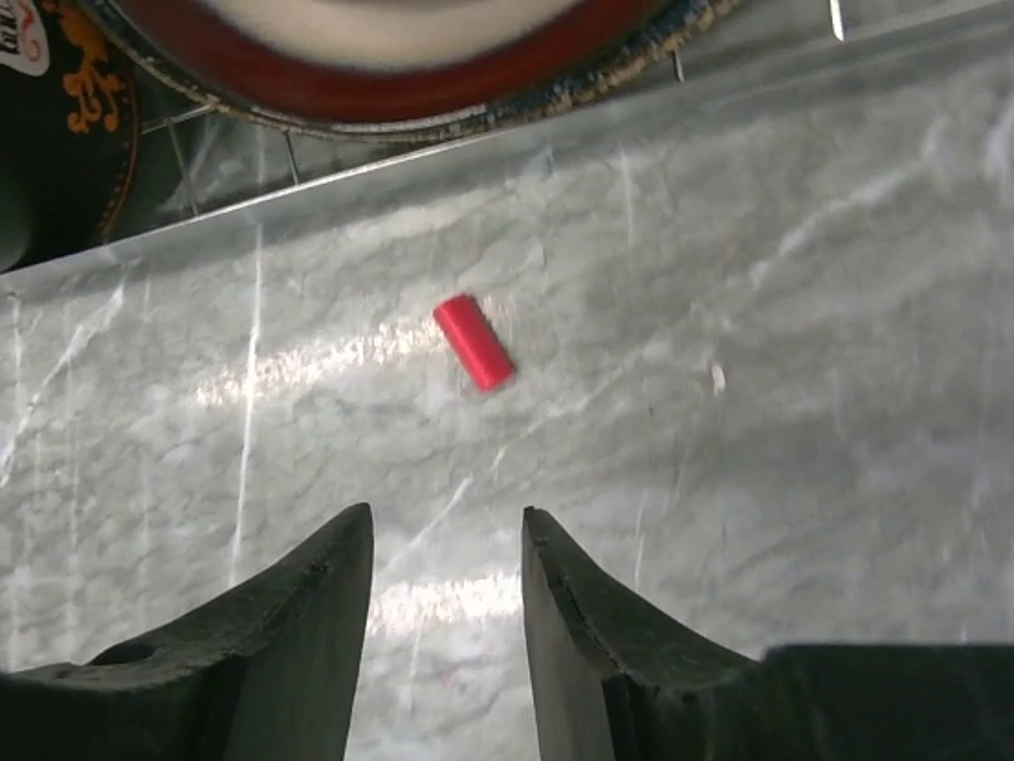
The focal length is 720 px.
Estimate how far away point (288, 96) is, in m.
0.182
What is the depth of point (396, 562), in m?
0.249
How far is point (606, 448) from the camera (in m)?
0.224
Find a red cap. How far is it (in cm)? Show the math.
Location: (475, 343)
Edge pixels: (447, 298), (501, 385)
Size in pixels = sqrt((501 - 447)^2 + (385 - 298)^2) = 102 px
True size ≈ 3.1 cm
Depth = focal length * true size / size in pixels = 720 * 3.1 / 102 = 21.9 cm
